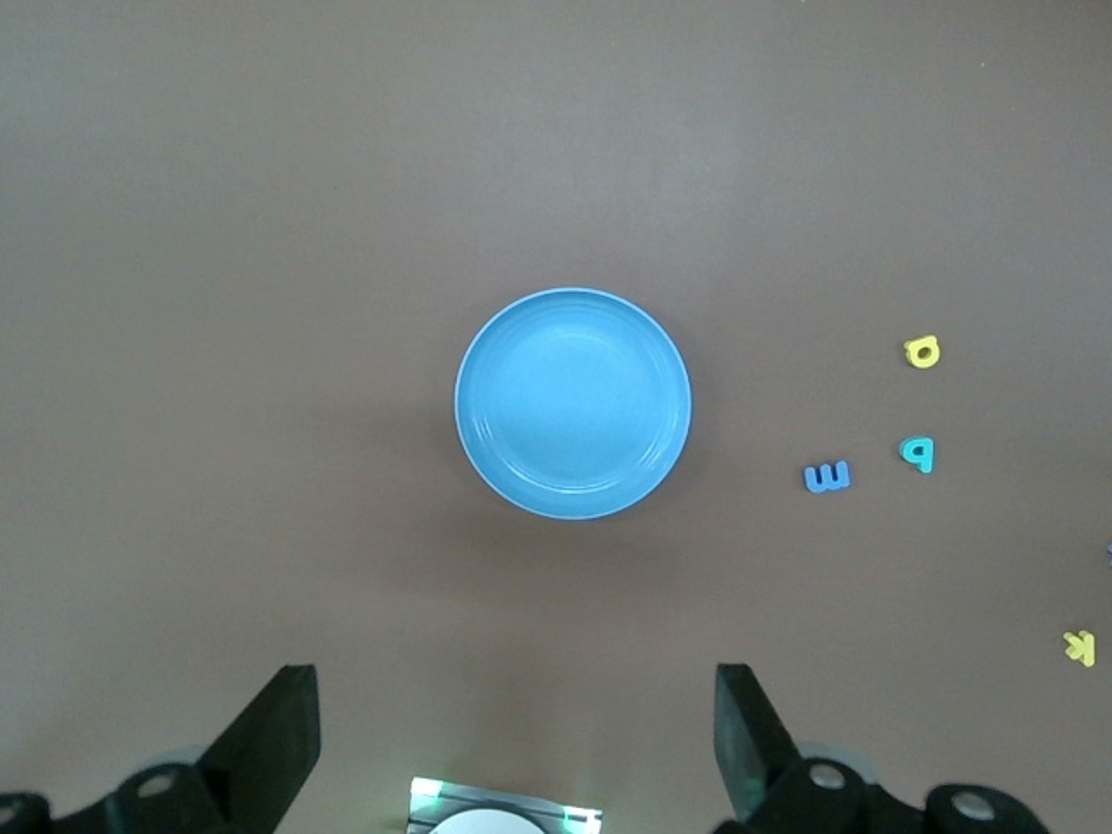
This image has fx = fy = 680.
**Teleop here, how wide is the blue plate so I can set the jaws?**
0.197 m

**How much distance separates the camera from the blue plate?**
0.582 m

